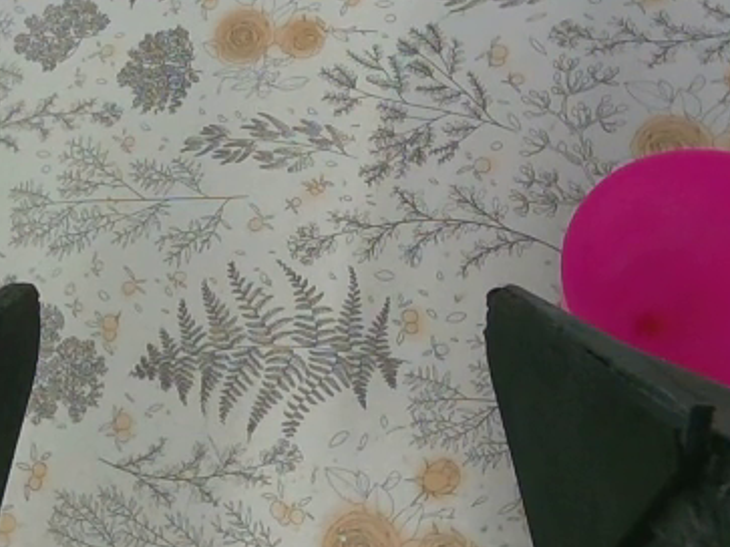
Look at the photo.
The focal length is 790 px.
Query: Has the point at column 435, row 495 got more than 40 inches of space between it and the camera?
Result: No.
Query: depth of the point at column 73, row 451
I need it in inches.
Result: 18.1 inches.
Query: Give me the range from the camera to the point at column 276, row 63. I need it in inches.
Result: 19.2 inches.
Query: How far does the camera sit from the point at column 377, row 513, in inches?
Result: 16.7 inches.
